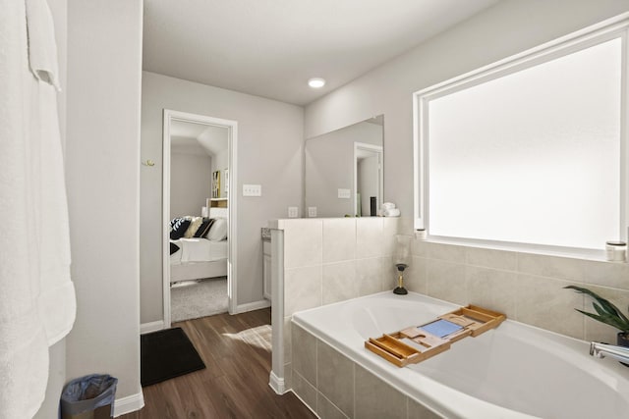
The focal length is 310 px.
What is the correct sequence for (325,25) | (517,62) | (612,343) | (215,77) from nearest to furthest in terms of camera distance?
(612,343) → (517,62) → (325,25) → (215,77)

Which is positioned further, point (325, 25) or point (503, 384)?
point (325, 25)

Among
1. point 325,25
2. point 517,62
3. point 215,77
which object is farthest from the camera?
point 215,77

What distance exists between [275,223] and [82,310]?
3.60ft

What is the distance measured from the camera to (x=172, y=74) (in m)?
2.90

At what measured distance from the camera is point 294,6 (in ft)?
6.41

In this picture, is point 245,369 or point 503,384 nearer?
point 503,384

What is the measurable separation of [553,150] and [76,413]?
276cm

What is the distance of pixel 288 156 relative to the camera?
145 inches

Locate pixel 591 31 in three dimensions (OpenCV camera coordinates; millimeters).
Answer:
(1396, -898, 1544)

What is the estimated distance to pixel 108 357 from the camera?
1.66 m

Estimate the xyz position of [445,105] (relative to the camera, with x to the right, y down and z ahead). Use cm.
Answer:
(97, -77, 227)

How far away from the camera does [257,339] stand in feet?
8.77

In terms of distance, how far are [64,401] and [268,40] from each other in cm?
252

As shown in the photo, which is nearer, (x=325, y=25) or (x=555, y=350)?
(x=555, y=350)

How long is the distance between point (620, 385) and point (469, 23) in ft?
6.89

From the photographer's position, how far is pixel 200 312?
3.29 metres

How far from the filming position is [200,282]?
448 cm

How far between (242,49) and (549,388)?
2923 mm

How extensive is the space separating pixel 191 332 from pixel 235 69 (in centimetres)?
245

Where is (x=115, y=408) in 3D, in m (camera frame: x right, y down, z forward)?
(-1.12, 1.12, 1.71)

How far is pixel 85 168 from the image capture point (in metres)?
1.59

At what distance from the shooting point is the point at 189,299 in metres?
3.70
